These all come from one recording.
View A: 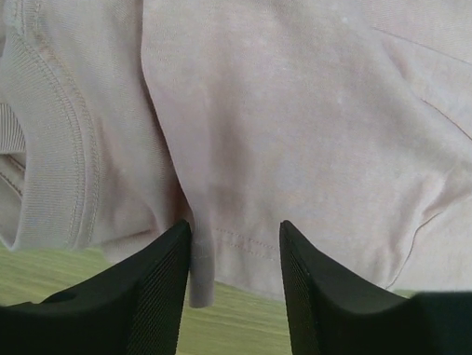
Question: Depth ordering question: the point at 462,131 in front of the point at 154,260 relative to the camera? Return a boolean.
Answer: False

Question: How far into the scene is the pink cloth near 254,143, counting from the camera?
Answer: 172 millimeters.

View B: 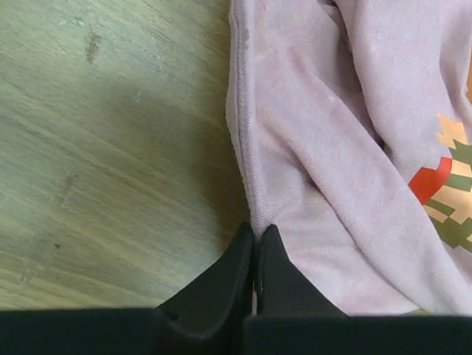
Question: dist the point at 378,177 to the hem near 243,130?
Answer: 66 millimeters.

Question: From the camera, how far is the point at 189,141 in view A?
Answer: 161 millimeters.

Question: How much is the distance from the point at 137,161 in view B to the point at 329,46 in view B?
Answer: 101 millimeters.

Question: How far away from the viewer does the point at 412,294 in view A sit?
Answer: 220 millimeters.

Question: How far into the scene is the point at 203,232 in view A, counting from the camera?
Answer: 174 millimeters.

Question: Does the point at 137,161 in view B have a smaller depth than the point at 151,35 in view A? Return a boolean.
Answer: False

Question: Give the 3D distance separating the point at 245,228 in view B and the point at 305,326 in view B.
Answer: 105 millimeters.

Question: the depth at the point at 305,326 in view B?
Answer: 33 millimeters.

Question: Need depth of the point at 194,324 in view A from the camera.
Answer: 213 millimeters.

